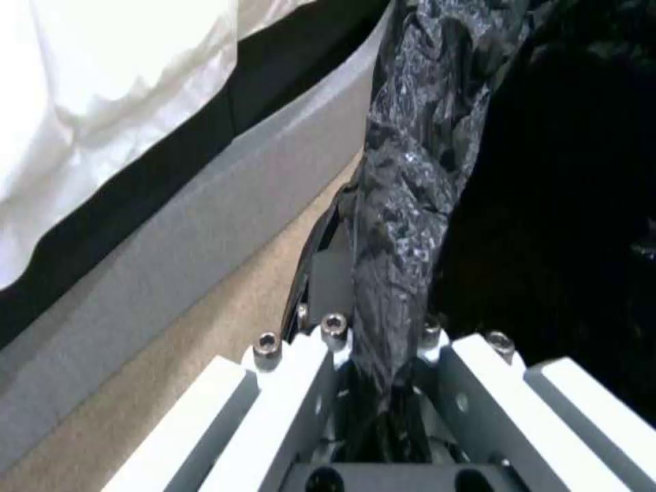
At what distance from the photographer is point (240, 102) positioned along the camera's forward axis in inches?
22.30

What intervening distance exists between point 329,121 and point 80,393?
1.878 ft

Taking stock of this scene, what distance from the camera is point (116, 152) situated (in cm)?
35.3

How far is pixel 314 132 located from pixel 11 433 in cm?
58.7

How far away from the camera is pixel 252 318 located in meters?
0.603

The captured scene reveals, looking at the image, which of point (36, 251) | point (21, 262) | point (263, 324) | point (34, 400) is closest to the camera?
point (21, 262)

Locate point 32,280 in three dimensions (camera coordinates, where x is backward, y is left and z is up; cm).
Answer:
(-34.5, 31.1, -2.9)

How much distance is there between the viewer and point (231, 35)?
0.424m

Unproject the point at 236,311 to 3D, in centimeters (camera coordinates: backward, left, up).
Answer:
(-60.9, 16.6, -9.2)

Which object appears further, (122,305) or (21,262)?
(122,305)

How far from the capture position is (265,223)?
2.215 ft

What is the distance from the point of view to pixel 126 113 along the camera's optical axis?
0.341 meters

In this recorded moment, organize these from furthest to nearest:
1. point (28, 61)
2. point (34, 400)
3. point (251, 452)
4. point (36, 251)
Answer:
point (34, 400) > point (36, 251) > point (28, 61) > point (251, 452)

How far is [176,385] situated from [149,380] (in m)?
0.044

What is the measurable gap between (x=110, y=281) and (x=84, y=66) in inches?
9.39

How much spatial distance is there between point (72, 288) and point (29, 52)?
0.767 feet

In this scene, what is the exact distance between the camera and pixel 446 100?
0.341 ft

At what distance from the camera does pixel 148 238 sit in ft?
1.567

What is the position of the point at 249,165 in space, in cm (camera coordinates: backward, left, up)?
(-58.6, 13.8, 10.5)

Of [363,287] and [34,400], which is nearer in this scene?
[363,287]

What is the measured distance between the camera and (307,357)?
85 millimetres

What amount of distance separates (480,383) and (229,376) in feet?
0.191

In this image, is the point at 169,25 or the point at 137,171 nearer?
the point at 169,25
